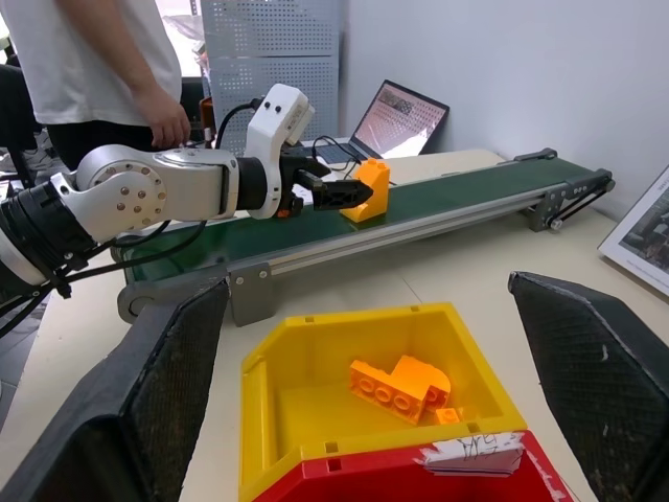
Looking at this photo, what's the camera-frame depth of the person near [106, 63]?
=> 32.8 inches
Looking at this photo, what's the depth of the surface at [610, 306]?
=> 2.9 inches
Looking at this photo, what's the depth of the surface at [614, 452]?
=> 2.6 inches
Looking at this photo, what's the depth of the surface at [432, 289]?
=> 18.8 inches
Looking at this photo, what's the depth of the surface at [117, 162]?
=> 11.2 inches
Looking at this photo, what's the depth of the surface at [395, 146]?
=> 43.9 inches
